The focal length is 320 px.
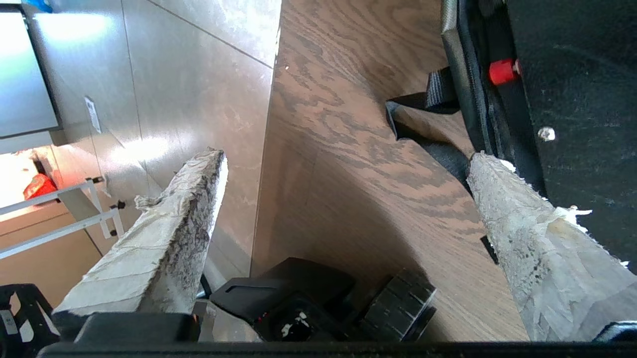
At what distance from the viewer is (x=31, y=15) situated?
60.73 inches

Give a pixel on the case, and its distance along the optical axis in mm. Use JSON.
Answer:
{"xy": [582, 99], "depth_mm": 178}

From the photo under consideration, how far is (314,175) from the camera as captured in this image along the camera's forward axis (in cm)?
57.7

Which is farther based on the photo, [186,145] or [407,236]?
[186,145]

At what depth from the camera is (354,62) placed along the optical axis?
0.441 metres

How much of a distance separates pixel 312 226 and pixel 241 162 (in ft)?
0.749

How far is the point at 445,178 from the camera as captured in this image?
40.9 centimetres

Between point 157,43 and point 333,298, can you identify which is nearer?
point 333,298

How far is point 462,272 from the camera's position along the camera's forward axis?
1.444ft

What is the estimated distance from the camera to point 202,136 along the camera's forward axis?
0.801 m

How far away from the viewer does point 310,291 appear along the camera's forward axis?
0.484m

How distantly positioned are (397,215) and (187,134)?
620 mm

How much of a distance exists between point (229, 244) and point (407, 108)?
0.699m

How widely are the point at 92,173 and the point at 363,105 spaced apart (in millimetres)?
2122

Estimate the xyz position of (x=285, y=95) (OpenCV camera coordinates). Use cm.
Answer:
(-5.7, -15.0, 55.2)

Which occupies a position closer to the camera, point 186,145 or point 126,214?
point 186,145

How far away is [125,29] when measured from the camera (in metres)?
0.891

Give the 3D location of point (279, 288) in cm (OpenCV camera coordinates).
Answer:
(-5.0, 13.6, 41.3)
